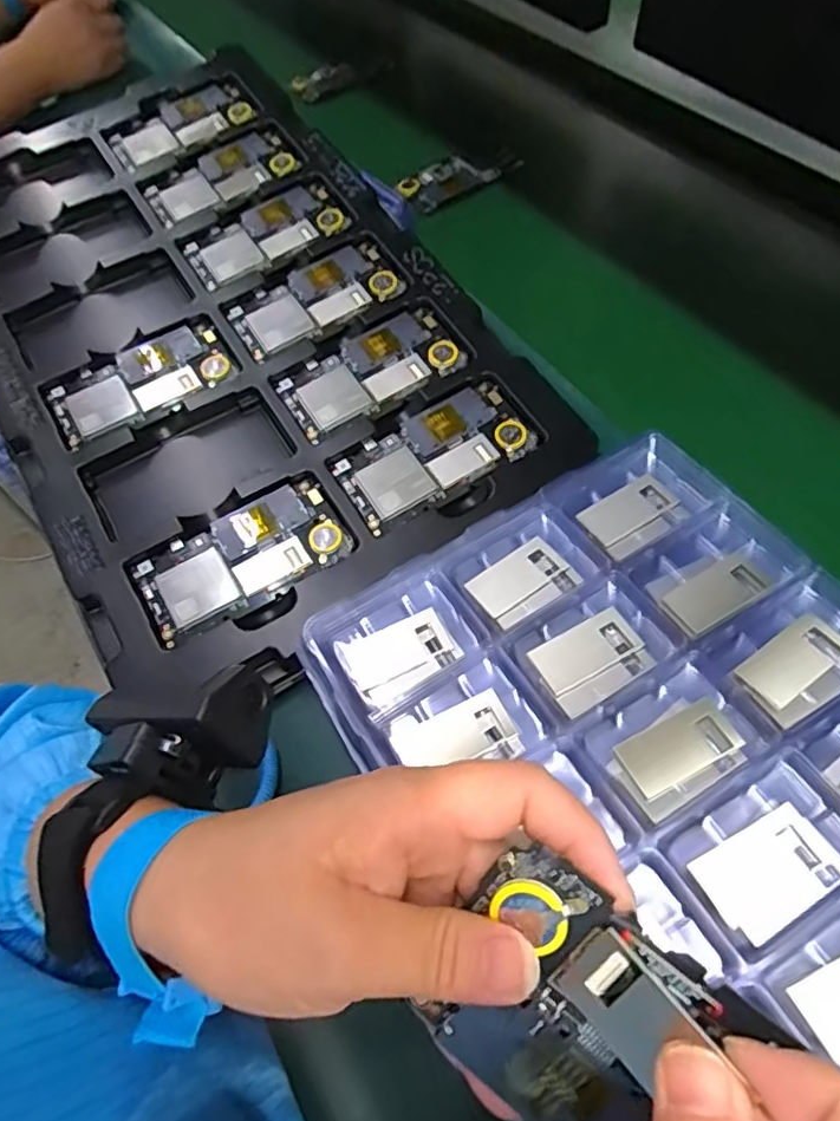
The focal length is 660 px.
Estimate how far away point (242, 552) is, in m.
0.401
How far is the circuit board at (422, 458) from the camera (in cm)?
43.9
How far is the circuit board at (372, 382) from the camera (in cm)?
46.8
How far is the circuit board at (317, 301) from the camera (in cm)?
49.6
